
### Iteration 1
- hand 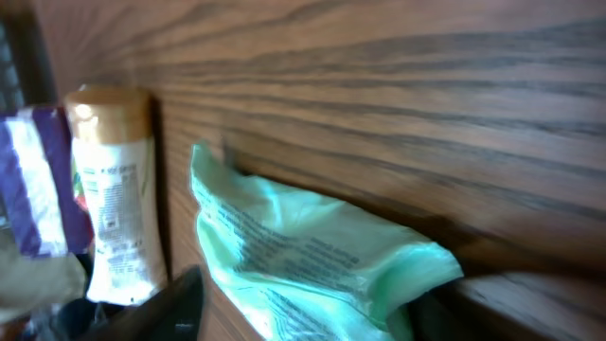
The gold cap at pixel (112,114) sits one hundred eighty-five millimetres from the camera.

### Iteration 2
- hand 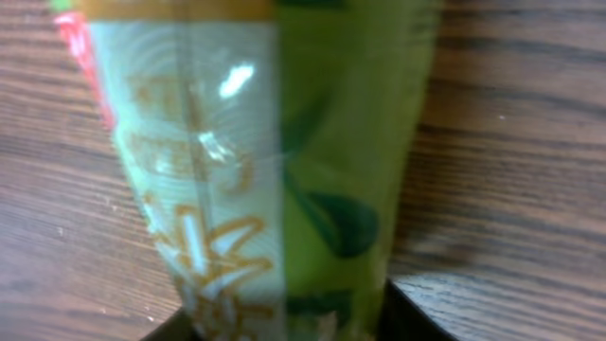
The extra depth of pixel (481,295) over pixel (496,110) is twenty millimetres.
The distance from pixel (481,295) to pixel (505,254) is sixteen millimetres.
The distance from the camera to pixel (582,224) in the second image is seventy-three millimetres.
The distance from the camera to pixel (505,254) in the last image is eighty-two millimetres.

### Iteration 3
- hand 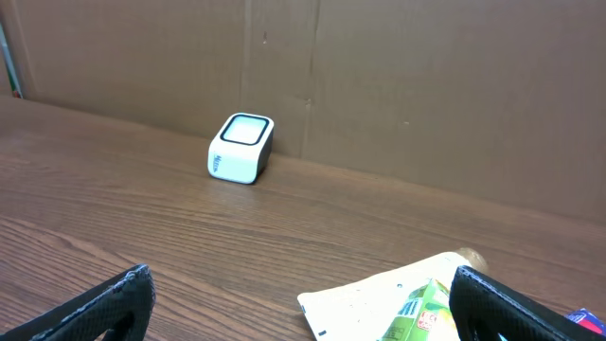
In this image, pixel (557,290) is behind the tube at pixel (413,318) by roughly one hundred thirty-one millimetres.
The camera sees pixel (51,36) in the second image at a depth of ninety-eight millimetres.
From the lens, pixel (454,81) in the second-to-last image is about seventy millimetres away.
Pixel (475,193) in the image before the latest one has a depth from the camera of seventy-nine millimetres.
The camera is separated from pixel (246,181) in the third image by five hundred twenty-five millimetres.
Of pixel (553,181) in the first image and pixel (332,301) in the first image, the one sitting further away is pixel (332,301) in the first image.
